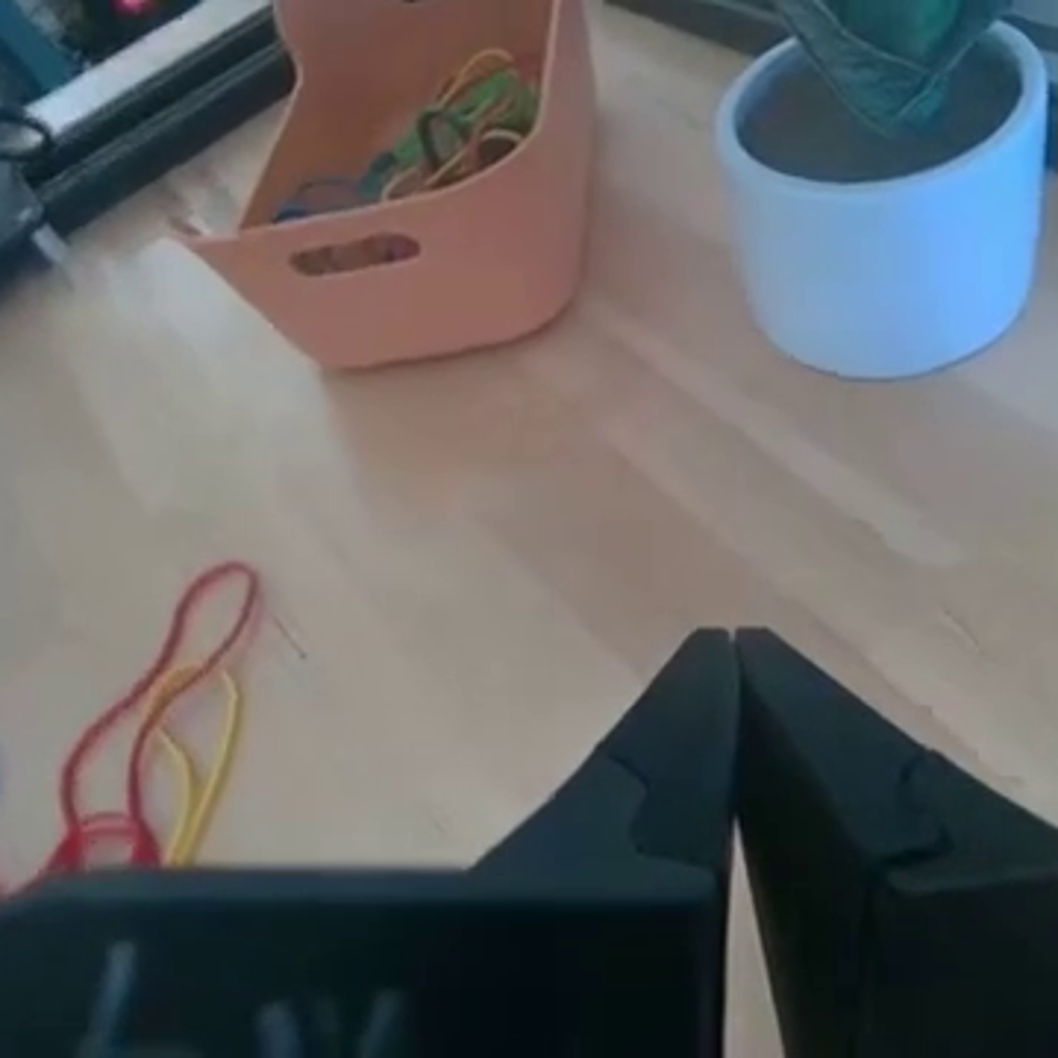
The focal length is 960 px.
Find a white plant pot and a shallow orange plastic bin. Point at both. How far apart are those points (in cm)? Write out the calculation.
White plant pot: at (889, 263), depth ≈ 27.7 cm
Shallow orange plastic bin: at (483, 283), depth ≈ 33.6 cm
Difference in the image plane ≈ 12.8 cm
Depth difference = 33.6 - 27.7 = 5.9 cm
Distance = √(difference in the image plane² + depth difference²) = √(12.8² + 5.9²) = 14.1 cm
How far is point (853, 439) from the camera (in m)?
0.30
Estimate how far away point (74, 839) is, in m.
0.29
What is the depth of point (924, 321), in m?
0.29
